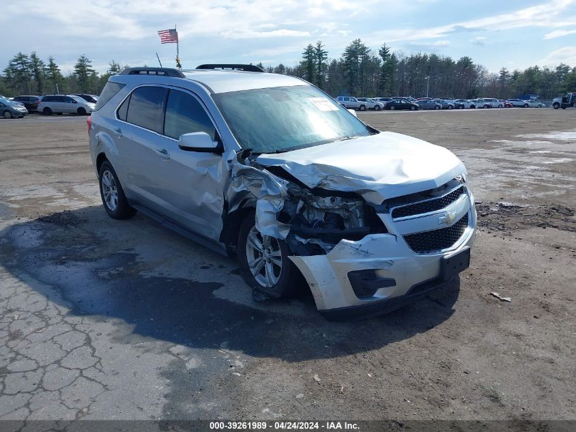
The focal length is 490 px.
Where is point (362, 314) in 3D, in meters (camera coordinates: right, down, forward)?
(0.57, 0.75, 3.75)

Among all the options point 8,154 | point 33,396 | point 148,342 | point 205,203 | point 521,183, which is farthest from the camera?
point 8,154

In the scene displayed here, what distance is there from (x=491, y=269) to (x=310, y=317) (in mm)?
2083

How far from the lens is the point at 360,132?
17.9 ft

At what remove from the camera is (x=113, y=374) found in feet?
11.1

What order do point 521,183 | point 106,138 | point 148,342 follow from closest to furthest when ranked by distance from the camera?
point 148,342, point 106,138, point 521,183

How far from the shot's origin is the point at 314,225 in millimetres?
3928

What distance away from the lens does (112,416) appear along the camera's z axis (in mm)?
2929

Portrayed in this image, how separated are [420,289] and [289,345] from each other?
1.11m

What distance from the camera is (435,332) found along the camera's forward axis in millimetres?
3813

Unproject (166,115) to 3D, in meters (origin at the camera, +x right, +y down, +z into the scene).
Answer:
(-1.37, -1.14, 5.56)

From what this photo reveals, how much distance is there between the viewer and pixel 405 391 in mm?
3104

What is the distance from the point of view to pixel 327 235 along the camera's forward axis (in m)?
3.79

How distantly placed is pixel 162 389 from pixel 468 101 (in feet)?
257

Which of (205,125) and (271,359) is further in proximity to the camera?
(205,125)

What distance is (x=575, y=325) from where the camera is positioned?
381cm

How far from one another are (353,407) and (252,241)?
186cm

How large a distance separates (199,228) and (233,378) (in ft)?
6.97

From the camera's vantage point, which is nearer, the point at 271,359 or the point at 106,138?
the point at 271,359

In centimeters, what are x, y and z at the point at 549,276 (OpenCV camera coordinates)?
(253, 59, 475)

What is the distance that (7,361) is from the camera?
3.57 metres

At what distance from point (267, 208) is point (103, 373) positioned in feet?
5.64

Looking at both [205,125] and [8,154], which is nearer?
[205,125]
